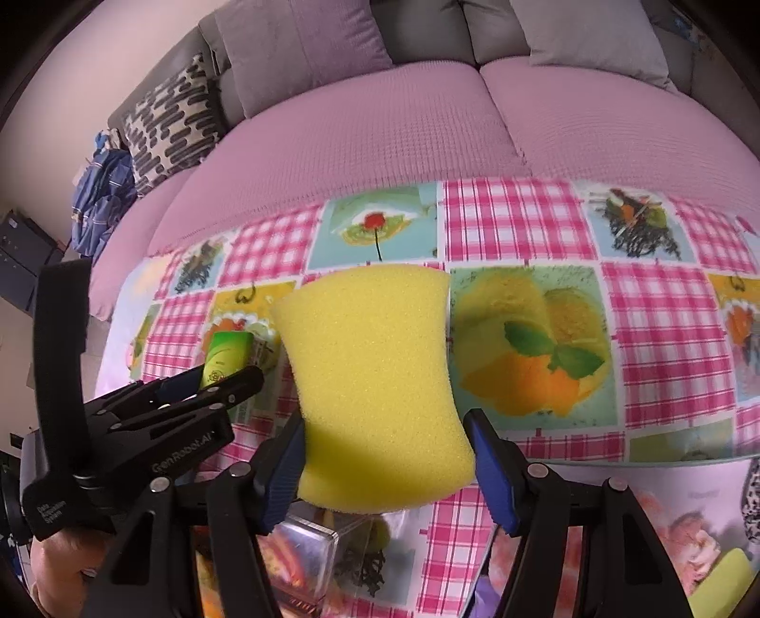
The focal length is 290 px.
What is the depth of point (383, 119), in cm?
35.8
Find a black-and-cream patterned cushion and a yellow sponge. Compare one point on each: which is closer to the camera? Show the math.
Black-and-cream patterned cushion: pixel (172, 147), depth ≈ 57.1 cm
Yellow sponge: pixel (362, 333), depth ≈ 10.7 cm
Depths: 10.7 < 57.1
Closer to the camera: yellow sponge
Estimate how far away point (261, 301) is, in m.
0.257
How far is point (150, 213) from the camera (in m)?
0.592
